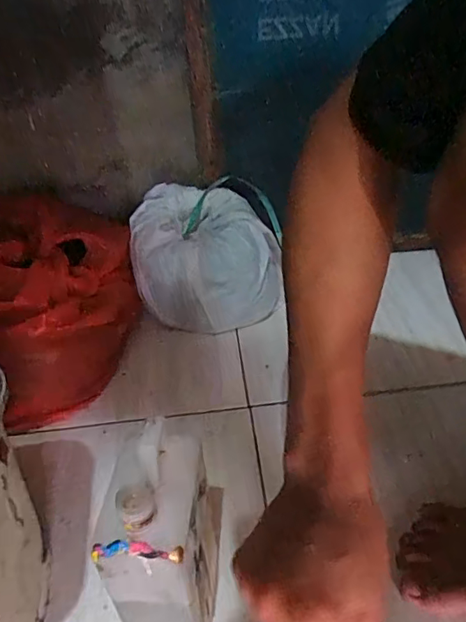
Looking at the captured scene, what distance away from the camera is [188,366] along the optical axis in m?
0.717

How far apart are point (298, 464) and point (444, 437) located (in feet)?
1.229

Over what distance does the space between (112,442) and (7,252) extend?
27.1 cm

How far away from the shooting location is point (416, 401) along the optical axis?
62.8 centimetres

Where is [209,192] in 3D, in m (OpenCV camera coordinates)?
(-0.036, -0.180, 0.760)

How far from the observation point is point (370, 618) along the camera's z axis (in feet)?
0.837

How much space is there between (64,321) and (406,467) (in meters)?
0.423

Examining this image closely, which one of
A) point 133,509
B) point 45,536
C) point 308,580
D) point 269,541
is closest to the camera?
point 308,580

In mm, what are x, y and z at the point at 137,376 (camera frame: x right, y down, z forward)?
(-131, 90, 685)

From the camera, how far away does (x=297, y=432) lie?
11.86 inches

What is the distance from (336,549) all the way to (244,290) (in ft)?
1.497

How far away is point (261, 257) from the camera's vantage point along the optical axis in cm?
69.8

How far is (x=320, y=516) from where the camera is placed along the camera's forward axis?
0.863 feet

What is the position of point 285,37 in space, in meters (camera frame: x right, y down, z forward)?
(0.075, -0.396, 0.724)

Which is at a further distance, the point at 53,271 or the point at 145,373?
the point at 145,373

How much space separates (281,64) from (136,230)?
1.160ft

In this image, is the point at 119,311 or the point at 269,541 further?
the point at 119,311

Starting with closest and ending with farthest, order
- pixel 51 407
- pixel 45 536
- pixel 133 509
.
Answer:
pixel 133 509, pixel 45 536, pixel 51 407

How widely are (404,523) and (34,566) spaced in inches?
14.01

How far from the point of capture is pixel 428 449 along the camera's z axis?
1.903ft

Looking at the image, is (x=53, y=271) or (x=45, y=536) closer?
(x=45, y=536)

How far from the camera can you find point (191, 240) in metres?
0.681

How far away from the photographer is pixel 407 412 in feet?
2.017
